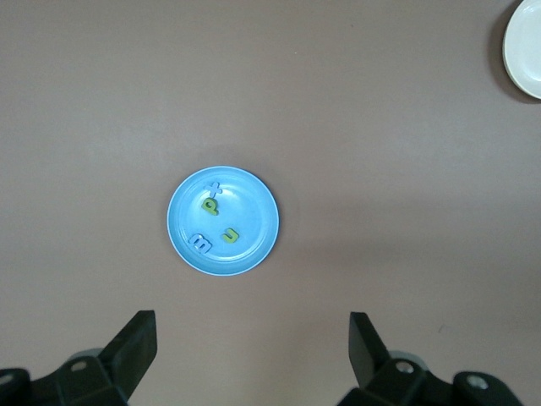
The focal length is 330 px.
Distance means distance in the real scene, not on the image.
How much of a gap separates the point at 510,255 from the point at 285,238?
0.45 metres

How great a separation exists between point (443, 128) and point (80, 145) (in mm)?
664

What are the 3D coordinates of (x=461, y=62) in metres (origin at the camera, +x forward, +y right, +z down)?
(0.593, 0.345, -0.264)

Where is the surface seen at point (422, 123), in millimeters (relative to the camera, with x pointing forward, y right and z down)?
(603, 276, -154)

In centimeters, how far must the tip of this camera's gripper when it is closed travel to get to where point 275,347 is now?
52.2

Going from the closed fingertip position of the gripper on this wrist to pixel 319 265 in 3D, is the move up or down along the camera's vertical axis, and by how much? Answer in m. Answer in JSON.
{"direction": "down", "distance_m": 0.049}

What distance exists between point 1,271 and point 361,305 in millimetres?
683

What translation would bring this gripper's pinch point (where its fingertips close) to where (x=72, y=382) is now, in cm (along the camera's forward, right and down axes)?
(-6.8, -5.0, -1.0)

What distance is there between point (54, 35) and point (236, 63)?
0.32 meters

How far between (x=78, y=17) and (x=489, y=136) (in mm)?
771

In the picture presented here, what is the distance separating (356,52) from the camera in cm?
58.5

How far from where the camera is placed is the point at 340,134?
600 millimetres

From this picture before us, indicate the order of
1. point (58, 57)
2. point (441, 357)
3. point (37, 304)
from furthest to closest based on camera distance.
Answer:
point (441, 357) → point (37, 304) → point (58, 57)

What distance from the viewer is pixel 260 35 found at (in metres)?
0.58

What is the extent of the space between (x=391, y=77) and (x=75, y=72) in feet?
1.85

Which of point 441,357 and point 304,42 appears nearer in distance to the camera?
point 304,42

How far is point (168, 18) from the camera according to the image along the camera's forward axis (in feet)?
1.86

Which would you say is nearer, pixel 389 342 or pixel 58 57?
pixel 58 57

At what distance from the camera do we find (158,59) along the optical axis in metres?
0.57

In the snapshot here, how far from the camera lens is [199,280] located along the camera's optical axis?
24.41 inches

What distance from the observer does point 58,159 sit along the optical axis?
0.59 m

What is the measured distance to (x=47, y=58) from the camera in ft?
1.86

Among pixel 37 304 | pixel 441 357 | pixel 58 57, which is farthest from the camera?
pixel 441 357

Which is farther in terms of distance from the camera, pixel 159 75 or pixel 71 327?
pixel 71 327

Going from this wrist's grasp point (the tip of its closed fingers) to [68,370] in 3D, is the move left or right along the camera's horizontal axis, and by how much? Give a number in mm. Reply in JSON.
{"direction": "left", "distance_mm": 54}

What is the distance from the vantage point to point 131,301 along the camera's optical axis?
2.034 ft

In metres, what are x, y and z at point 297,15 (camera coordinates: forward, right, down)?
(0.574, 0.042, -0.337)
